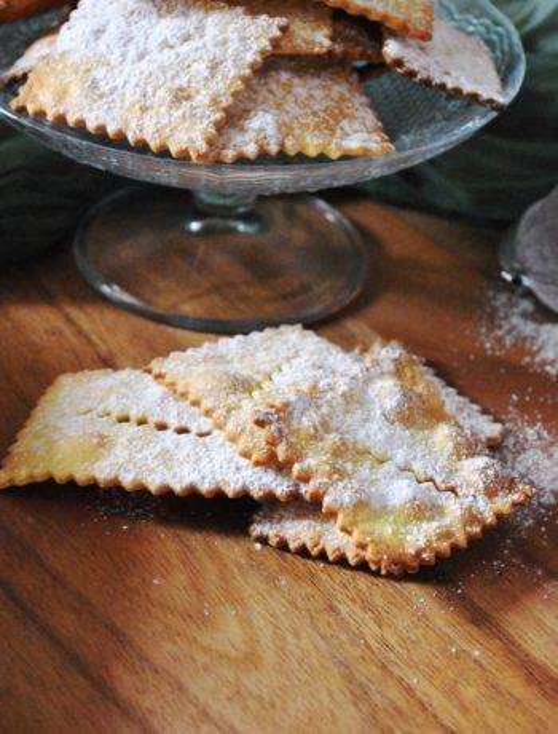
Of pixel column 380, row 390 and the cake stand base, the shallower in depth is pixel column 380, row 390.
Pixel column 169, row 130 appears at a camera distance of 54.9 cm.
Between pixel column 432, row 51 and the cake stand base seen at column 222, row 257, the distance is 12.3 cm.
